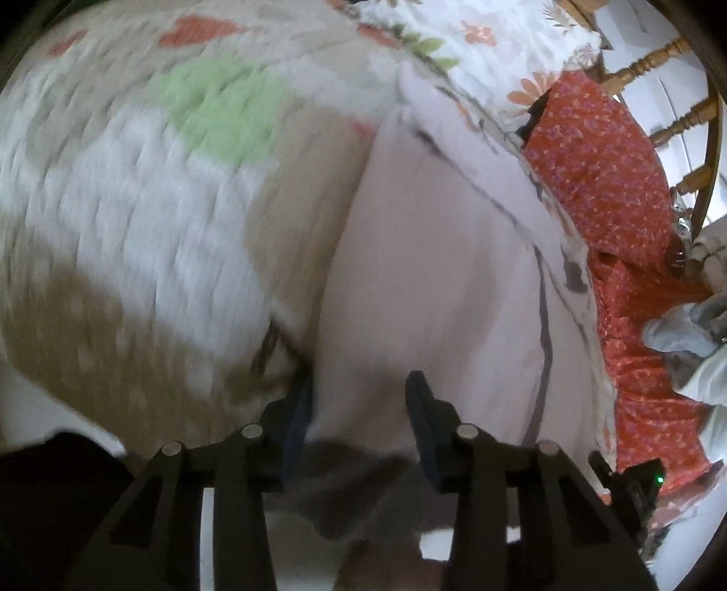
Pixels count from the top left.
> Is distance camera to the pale lilac-white garment located at column 435, row 254 smaller than 0.07 m?
a) No
b) Yes
a
> What depth does the camera see the point at column 247, row 431 at?
a) 0.07 m
b) 0.14 m
c) 0.28 m
d) 0.54 m
a
> The point at column 309, row 406 is how far from the camera?
a) 0.05 m
b) 0.22 m
c) 0.11 m
d) 0.02 m
c
> What's the camera's distance to the quilted bed cover located at column 136, row 204?
a) 0.16 m
b) 0.08 m
c) 0.68 m
d) 0.33 m
b
> i need the depth for the point at column 461, row 175
a) 0.40 m
b) 0.24 m
b
> Could you estimate how far the point at column 442, row 347 is from the camera?
a) 0.15 m
b) 0.08 m
a
> Give the depth of the point at column 443, row 370 relative to the camera.
a) 0.08 m
b) 0.15 m
b
> The point at column 310, row 132 vs the point at column 532, row 225: is the first one farther from the camera?
a) Yes
b) No
b
